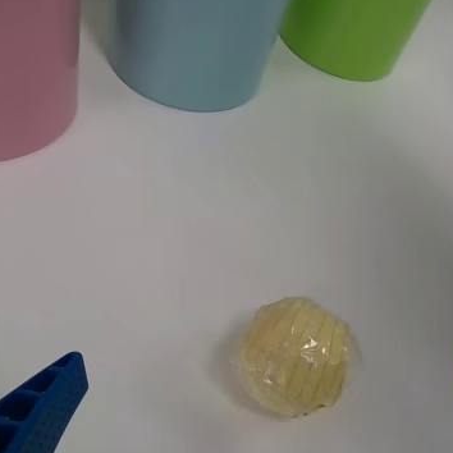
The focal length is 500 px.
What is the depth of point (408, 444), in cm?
32.3
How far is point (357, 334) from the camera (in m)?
0.363
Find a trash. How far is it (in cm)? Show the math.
Location: (298, 355)
Edges: (258, 404), (331, 313)
Apparent size = √((331 - 258)² + (404 - 313)²) = 117 px
True size ≈ 6.7 cm
Distance = focal length × true size / apparent size = 500 × 6.7 / 117 = 28.6 cm
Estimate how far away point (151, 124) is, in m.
0.438
